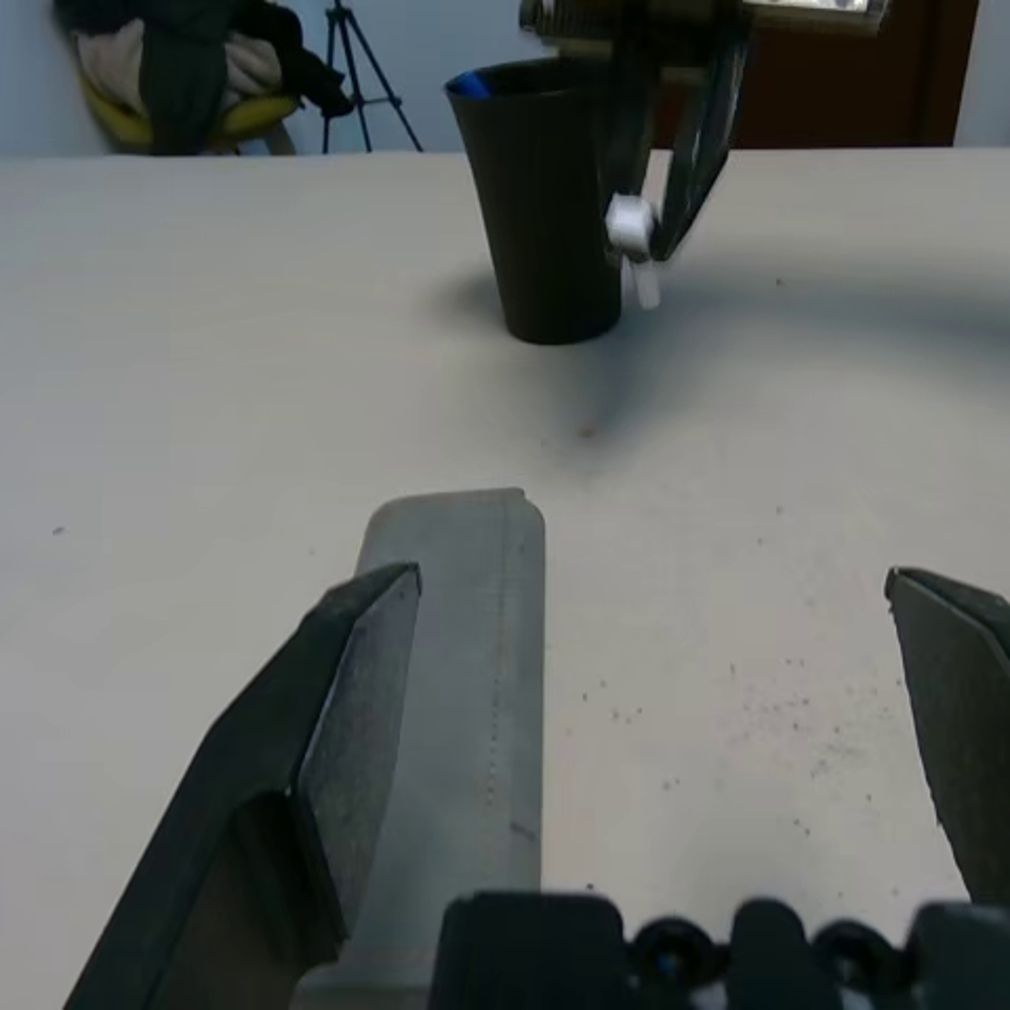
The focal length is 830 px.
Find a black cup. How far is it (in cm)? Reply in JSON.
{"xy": [529, 114], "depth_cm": 33.2}
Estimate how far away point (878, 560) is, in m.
0.263
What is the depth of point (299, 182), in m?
0.695
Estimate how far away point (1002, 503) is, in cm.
27.8
